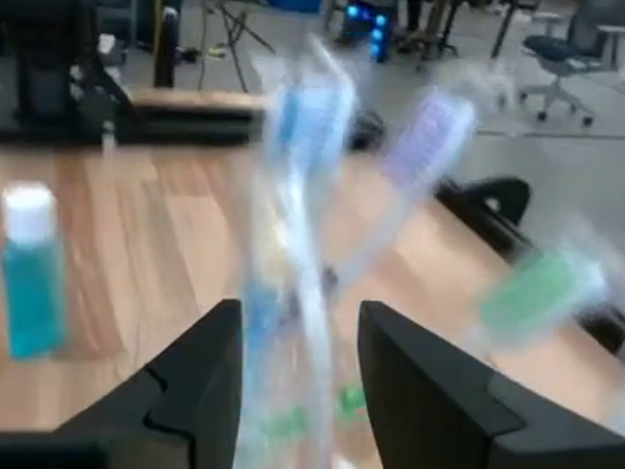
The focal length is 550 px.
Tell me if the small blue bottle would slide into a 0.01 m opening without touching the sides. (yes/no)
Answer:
no
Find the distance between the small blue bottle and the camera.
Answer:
0.264 m
